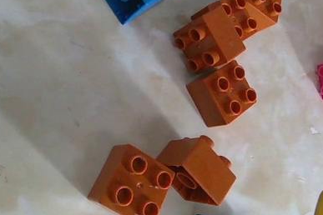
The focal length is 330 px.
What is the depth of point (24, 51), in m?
0.168
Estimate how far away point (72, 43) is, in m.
0.181
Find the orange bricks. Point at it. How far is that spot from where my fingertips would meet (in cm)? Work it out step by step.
Where the fingertips would meet: pixel (151, 205), depth ≈ 9.4 cm
Orange bricks: pixel (133, 185), depth ≈ 16.2 cm
Ahead = object depth - fingertip depth = 16.2 - 9.4 = 6.8 cm
Right of the fingertips ≈ -0.8 cm
Down from the fingertips ≈ 1.5 cm
Total distance = √(ahead² + right² + down²) = √(6.8² + (-0.8)² + 1.5²) = 7.0 cm
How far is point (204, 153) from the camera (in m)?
0.170
